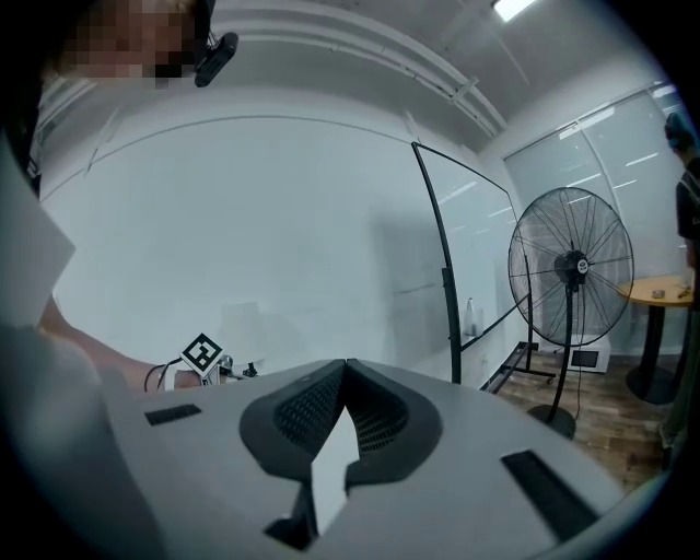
<question>distance camera the point at [231, 236]
a: 22 in b: 14 in</question>
<answer>a: 22 in</answer>
<question>distance camera the point at [327, 356]
a: 55 in b: 26 in</question>
<answer>b: 26 in</answer>
<question>distance camera the point at [244, 147]
a: 6 in b: 3 in c: 24 in d: 12 in</question>
<answer>c: 24 in</answer>
